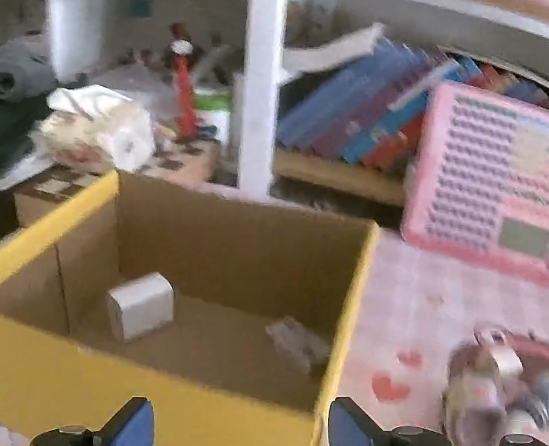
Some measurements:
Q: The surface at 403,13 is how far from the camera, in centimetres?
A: about 79.1 centimetres
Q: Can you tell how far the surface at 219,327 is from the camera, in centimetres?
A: about 44.7 centimetres
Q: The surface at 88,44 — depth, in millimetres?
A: about 894 millimetres
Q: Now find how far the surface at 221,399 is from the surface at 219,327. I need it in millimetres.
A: about 224 millimetres
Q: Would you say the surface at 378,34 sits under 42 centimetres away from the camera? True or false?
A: false
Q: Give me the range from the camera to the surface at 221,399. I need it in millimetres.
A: about 225 millimetres
